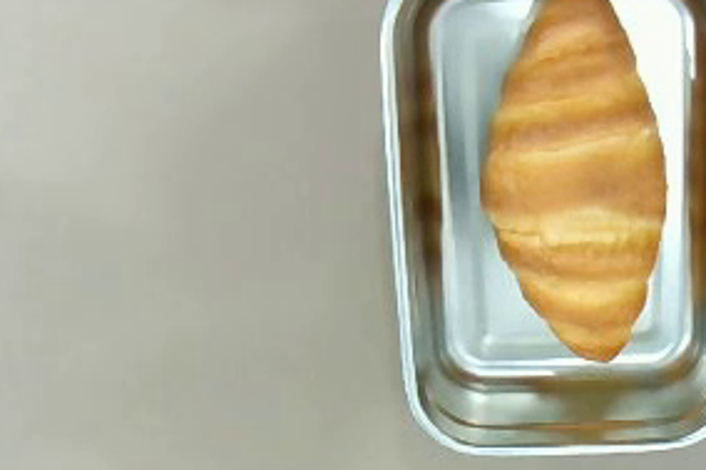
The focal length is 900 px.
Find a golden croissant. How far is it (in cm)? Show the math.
Location: (575, 182)
Opposite edges: (489, 154), (665, 183)
Span in pixels = √((665 − 489)² + (183 − 154)²) = 178 px
True span ≈ 6.5 cm
Depth = focal length × true span / span in pixels = 900 × 6.5 / 178 = 32.9 cm
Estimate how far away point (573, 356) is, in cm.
38.5
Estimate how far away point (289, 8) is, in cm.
34.0
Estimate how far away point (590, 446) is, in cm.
34.0
